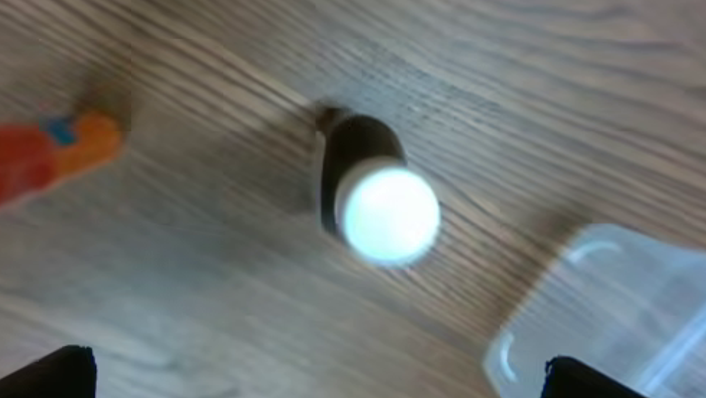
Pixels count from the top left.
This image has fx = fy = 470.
- the surface at column 588, row 56 z distance from camera: 25.1cm
- the surface at column 470, row 140 range from camera: 25.1cm
- camera range to the surface at column 670, row 140: 26.9cm
- the surface at column 595, row 90 vs the surface at column 117, row 105 farther: the surface at column 595, row 90
- range to the surface at column 574, row 42: 24.8cm
- camera range to the surface at column 131, row 332: 24.6cm
- est. distance the surface at column 670, row 140 to the surface at column 117, row 105: 29.3cm
